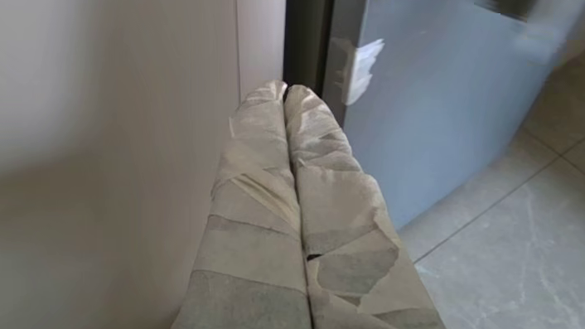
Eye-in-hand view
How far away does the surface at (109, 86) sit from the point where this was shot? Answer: 52.7 cm
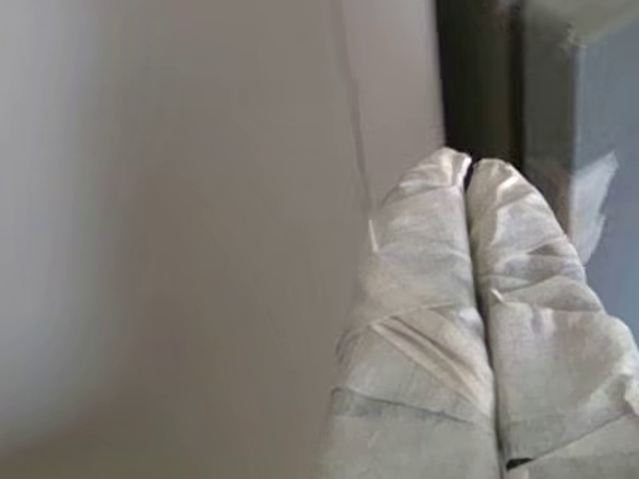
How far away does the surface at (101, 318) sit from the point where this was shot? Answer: 55.2 cm
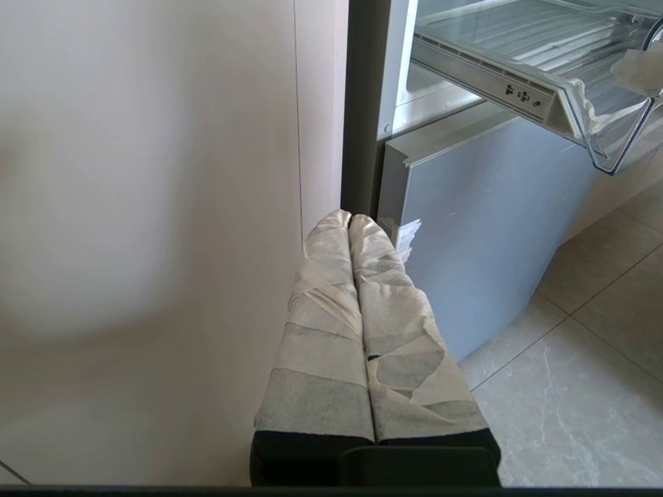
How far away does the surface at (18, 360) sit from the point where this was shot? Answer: 47.2 cm
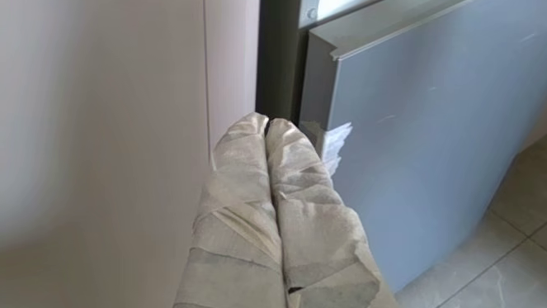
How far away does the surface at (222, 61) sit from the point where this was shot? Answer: 57.8 cm
